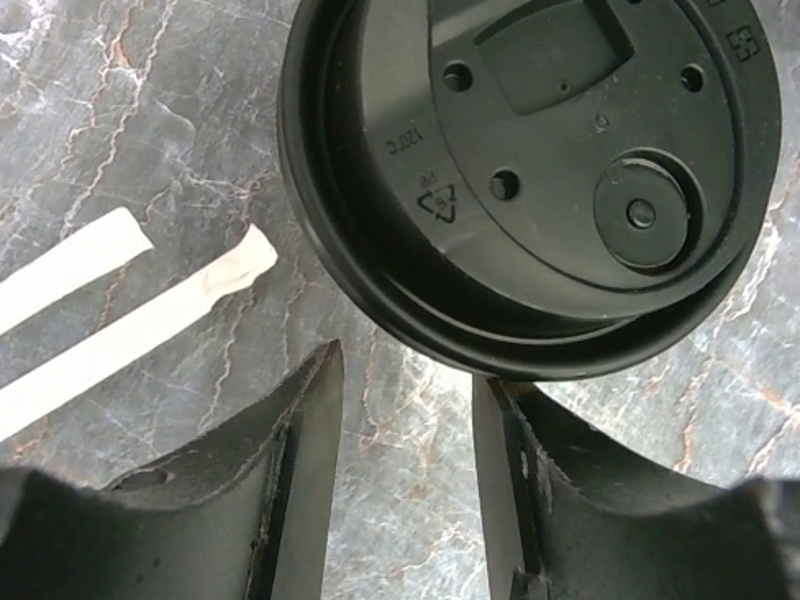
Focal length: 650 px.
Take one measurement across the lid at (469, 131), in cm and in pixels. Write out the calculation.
Physical size ≈ 8.5 cm
Endpoints: (279, 131), (779, 131)
Size in the image = 779 - 279 = 500 px
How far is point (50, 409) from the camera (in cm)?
16.7
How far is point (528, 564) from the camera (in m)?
0.077
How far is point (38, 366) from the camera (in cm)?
16.8
